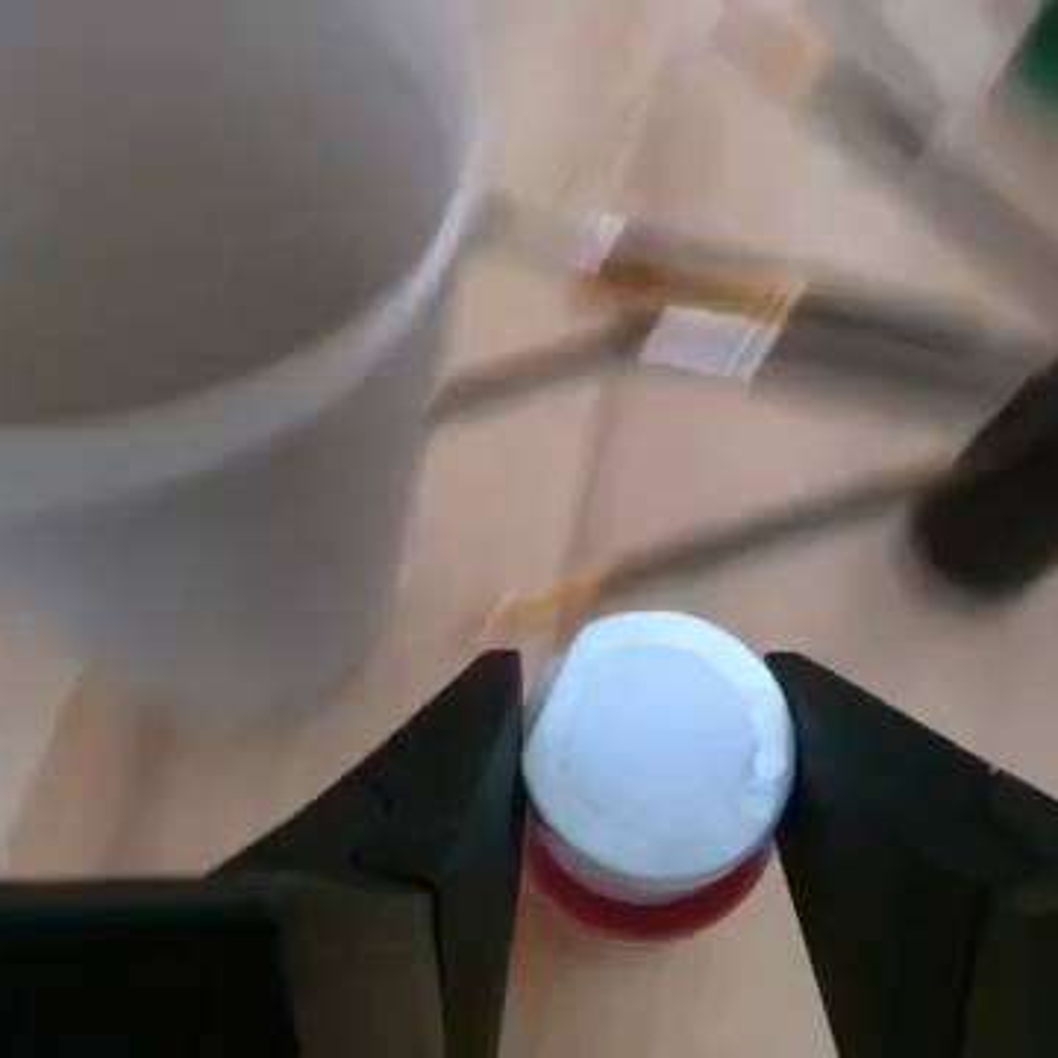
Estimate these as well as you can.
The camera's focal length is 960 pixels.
**Question:** Drawing a vertical line through the white cap seen at column 659, row 739, how many of the beige cup and the white cap seen at column 659, row 739 lie strictly to its left in the picture: one or none?
**Answer:** One

**Question:** If I tell a helper to swap the white cap seen at column 659, row 739 with the beige cup, in which direction would they carry the beige cup across the image, right or left?
**Answer:** Right

**Question:** Someone says the beige cup is farther from the camera than the white cap seen at column 659, row 739. Are they right?
**Answer:** Yes

**Question:** Suppose one were moved onto the camera's line of sight to the other, both keeping their distances. Which of the beige cup or the white cap seen at column 659, row 739 would be blocked?
**Answer:** The beige cup

